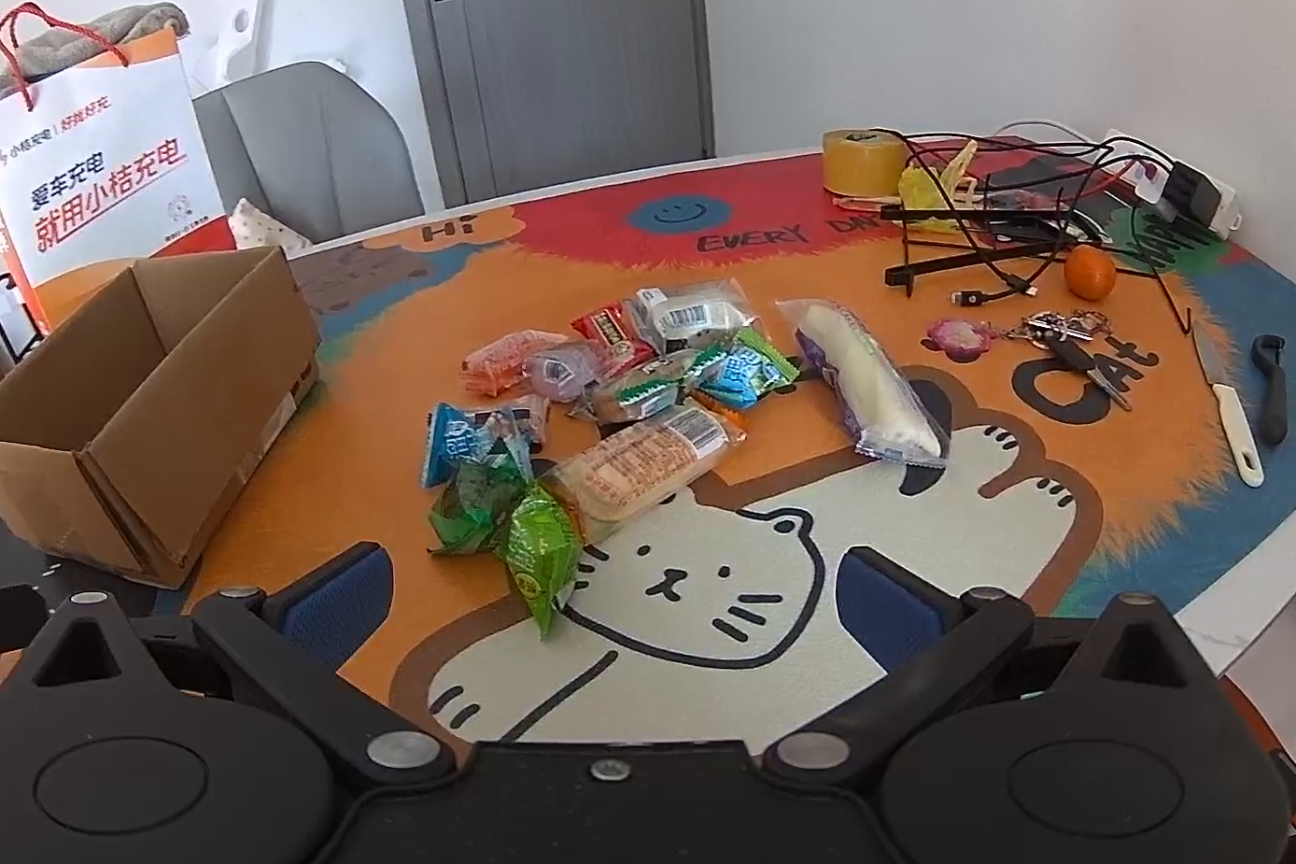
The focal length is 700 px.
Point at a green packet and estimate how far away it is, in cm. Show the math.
Position in the image: (541, 543)
Opposite edges: (510, 576), (580, 539)
Size in the image = √((580 - 510)² + (576 - 539)²) = 79 px
Actual size ≈ 3.3 cm
Depth = focal length × actual size / size in the image = 700 × 3.3 / 79 = 29.2 cm
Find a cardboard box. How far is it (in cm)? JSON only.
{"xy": [115, 450], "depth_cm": 25.8}
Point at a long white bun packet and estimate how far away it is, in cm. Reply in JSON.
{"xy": [888, 420], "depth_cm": 31.2}
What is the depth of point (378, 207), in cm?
105.5
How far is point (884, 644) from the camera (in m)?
0.107
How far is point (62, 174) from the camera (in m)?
0.415
